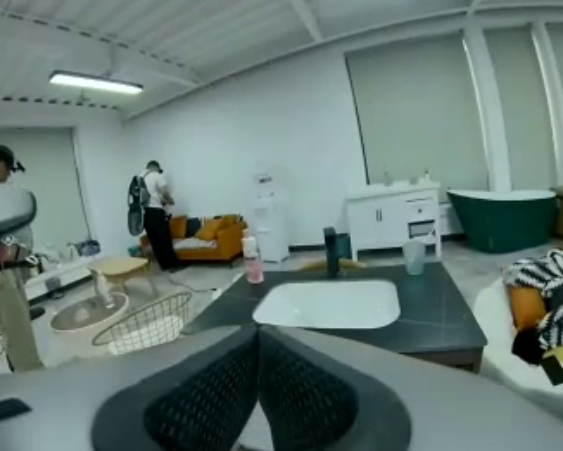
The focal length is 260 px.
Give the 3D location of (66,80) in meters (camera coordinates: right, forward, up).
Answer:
(-2.110, 1.838, 1.399)

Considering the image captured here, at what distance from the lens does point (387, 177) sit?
3.051 metres

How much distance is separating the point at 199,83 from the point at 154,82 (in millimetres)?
765

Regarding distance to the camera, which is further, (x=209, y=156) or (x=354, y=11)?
(x=209, y=156)

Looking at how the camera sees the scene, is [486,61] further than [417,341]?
Yes

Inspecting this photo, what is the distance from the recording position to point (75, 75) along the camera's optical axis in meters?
1.868

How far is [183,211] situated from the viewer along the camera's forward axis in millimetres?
4249

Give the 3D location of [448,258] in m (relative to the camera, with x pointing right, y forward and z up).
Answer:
(1.748, 2.505, -0.366)

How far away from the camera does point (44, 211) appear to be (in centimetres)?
305.1

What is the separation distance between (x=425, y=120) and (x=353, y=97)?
3.070 ft

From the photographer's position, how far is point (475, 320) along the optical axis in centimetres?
53.5

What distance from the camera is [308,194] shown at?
347.2 cm

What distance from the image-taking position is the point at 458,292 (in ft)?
2.181

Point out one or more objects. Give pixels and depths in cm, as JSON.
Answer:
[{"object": "basin", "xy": [328, 306], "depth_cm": 85.2}]

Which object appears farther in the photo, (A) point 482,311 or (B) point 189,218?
(B) point 189,218

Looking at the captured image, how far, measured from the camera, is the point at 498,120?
2429mm

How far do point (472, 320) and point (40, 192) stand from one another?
15.760 feet

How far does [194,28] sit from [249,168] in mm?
1972
